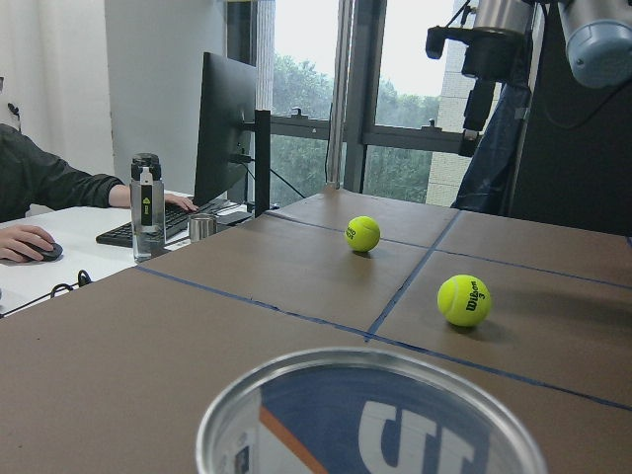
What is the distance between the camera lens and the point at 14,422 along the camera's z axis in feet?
1.286

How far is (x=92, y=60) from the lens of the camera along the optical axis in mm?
2152

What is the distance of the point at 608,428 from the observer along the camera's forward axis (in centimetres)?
43.7

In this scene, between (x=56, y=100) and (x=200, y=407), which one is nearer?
(x=200, y=407)

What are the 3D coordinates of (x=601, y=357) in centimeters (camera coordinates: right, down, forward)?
(35.2, 14.6, 56.4)

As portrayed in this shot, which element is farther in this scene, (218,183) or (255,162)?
(255,162)

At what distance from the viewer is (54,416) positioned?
0.403m

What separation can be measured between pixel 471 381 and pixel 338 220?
0.639m

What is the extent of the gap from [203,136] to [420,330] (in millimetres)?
617

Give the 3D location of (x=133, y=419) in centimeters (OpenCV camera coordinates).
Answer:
(-16.2, 15.9, 40.7)

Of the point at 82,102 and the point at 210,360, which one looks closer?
the point at 210,360

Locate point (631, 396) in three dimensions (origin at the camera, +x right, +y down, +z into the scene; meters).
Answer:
(0.338, 0.168, 0.489)

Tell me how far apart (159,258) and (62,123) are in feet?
6.313

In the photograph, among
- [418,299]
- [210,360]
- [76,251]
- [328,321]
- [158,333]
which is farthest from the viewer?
[76,251]

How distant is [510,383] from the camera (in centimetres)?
49.8

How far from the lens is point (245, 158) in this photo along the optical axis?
1272mm

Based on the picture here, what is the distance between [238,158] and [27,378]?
87.3 centimetres

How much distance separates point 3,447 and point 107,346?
15.8 cm

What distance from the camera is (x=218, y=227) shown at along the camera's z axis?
105.1 cm

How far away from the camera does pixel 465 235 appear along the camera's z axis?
1.045 meters

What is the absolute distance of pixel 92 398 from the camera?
1.408 ft

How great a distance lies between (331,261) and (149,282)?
0.310m

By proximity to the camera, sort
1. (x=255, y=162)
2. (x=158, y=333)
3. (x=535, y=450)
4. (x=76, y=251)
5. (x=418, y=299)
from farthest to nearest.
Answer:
(x=255, y=162) > (x=76, y=251) > (x=418, y=299) > (x=158, y=333) > (x=535, y=450)
